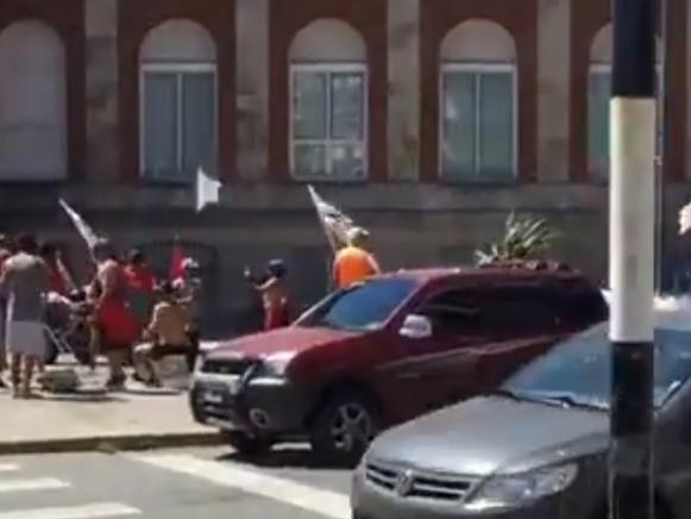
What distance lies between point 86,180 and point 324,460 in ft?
74.3

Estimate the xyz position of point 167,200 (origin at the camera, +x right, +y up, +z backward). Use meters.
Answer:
(-3.55, 1.17, -36.96)

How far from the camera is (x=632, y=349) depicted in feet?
17.3

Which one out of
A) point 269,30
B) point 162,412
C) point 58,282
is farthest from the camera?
point 269,30

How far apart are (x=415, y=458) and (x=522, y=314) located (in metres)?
6.89

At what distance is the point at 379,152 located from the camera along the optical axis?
122 feet

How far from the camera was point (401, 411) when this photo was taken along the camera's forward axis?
15.2 meters

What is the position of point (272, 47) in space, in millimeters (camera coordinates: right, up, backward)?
(-1439, 4220, -36983)

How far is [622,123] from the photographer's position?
17.2 feet

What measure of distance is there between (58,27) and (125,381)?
16428 millimetres

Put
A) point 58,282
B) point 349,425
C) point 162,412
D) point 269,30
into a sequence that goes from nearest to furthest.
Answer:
1. point 349,425
2. point 162,412
3. point 58,282
4. point 269,30

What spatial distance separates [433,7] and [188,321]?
54.2 ft

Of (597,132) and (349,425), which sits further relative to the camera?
(597,132)

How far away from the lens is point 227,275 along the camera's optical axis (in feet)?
121

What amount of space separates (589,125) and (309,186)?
5.78 m

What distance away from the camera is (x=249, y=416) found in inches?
592

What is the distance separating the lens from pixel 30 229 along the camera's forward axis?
36.7m

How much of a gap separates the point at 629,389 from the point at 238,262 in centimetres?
3164

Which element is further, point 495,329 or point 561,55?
point 561,55

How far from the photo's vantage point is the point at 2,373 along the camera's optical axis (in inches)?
876

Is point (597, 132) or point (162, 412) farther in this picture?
point (597, 132)

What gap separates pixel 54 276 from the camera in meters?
27.6

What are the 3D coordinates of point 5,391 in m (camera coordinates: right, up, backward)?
(-3.83, -1.48, -20.94)
